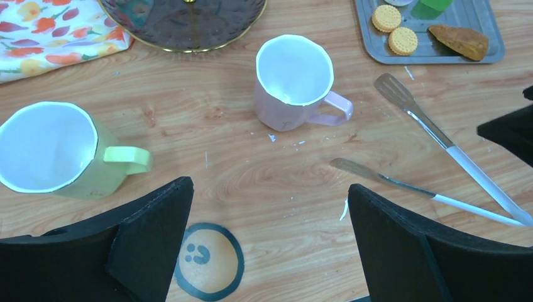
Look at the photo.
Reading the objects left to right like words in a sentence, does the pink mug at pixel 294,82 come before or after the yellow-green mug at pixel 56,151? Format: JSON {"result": "after"}
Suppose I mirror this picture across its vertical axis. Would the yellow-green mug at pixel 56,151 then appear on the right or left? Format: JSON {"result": "right"}
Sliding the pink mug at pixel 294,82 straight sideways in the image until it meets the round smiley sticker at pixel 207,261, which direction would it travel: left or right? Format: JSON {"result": "left"}
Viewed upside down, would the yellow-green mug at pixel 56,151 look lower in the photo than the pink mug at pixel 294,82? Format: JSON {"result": "no"}
